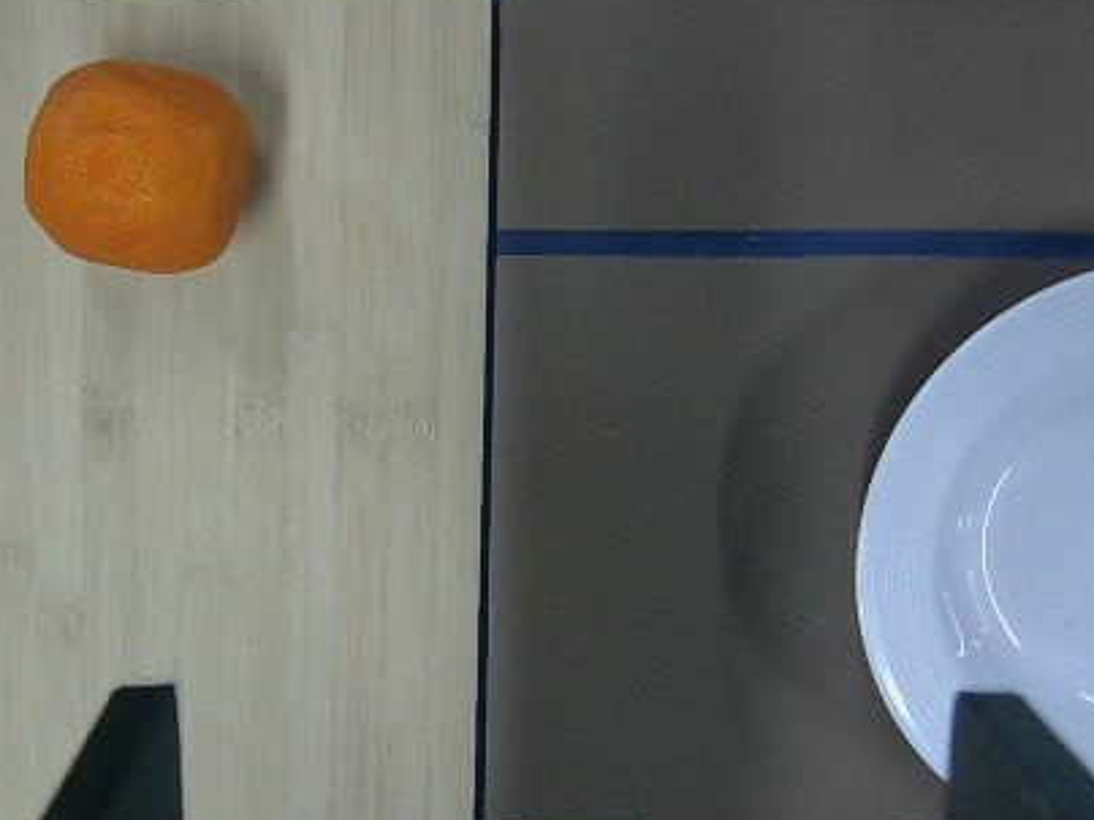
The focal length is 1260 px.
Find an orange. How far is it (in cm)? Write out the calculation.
Location: (137, 147)
Edge pixels: (25, 150), (248, 182)
Size in pixels = sqrt((248 - 25)**2 + (182 - 150)**2) = 225 px
True size ~ 7.4 cm
Distance from the camera = focal length * true size / size in pixels = 1260 * 7.4 / 225 = 41.4 cm
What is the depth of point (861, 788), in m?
0.51
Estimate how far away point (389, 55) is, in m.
0.47
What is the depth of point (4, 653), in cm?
49.4
